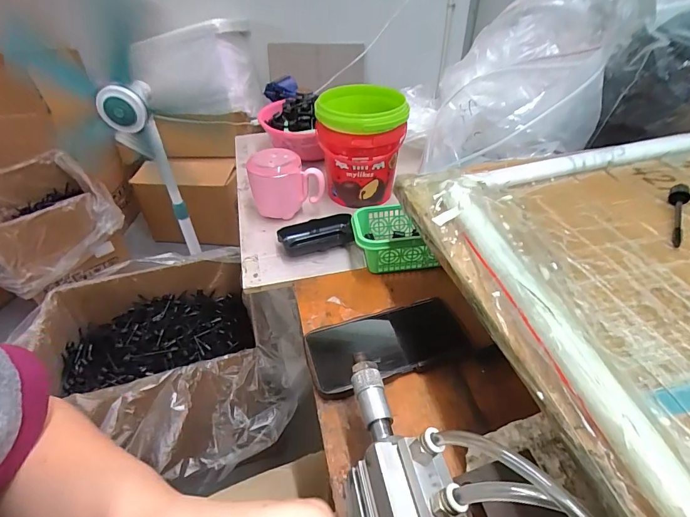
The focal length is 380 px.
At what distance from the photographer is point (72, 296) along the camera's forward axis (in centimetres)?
88.2

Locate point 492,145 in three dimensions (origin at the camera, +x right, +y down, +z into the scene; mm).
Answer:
(170, -131, 440)

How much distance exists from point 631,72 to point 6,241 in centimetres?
148.8

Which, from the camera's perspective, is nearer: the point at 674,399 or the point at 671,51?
the point at 674,399

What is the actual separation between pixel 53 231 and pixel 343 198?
1050mm

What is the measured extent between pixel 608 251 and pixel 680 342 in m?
0.088

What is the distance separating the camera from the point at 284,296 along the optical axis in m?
0.849

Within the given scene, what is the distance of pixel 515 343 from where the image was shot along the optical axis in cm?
24.4

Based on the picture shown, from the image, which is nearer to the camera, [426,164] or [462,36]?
[426,164]

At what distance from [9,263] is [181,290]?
0.612 meters

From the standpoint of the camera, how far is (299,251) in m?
0.525

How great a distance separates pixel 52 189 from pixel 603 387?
5.970ft

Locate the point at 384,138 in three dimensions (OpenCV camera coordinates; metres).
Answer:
(0.056, -0.168, 0.533)

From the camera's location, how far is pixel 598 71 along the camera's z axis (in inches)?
17.52

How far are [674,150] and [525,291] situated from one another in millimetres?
323

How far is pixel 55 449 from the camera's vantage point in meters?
0.233

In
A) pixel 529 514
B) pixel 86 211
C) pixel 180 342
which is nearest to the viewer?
pixel 529 514

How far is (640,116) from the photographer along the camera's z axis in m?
0.462

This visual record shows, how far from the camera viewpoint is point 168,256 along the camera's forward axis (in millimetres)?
976

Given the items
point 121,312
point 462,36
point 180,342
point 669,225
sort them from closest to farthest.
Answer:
point 669,225
point 180,342
point 121,312
point 462,36

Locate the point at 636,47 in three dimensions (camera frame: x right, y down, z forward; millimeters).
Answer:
(357, -258, 466)

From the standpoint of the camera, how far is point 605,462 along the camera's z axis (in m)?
0.184

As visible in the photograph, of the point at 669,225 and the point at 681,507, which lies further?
the point at 669,225
